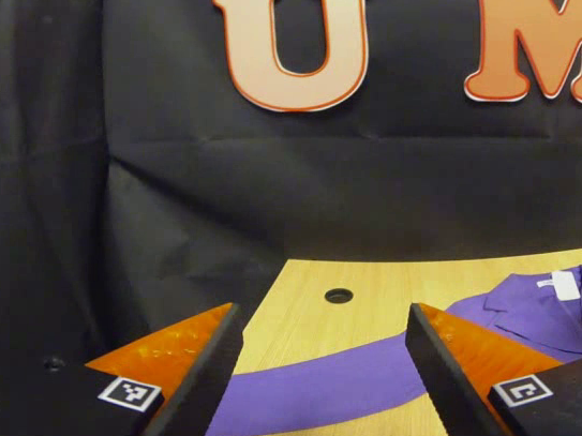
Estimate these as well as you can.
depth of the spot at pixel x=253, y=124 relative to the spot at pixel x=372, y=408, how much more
29.5 centimeters

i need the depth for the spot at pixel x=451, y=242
71.1 centimeters

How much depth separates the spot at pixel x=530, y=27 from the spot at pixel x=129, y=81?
26.4 centimeters

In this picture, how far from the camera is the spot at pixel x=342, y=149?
64.0 centimeters

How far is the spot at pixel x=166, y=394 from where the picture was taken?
8.4 centimeters

